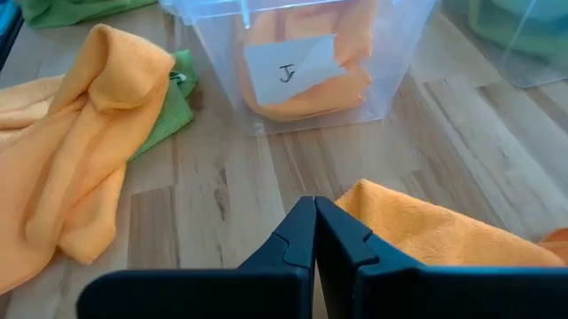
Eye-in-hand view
> dist the surface at (200, 65) to the surface at (459, 33) (centimetres)? Tell me briefly.
Around 32.1 cm, point to point.
> how far away is the surface at (293, 19) from the surface at (49, 264)
Report lengths in centimetres. Answer in a sentence.
I get 27.0 cm.
> I need the actual distance from the surface at (251, 98) to the surface at (165, 121), not the on-screen one. Report lengths in centimetres. Tell me briefly.
About 10.3 cm apart.
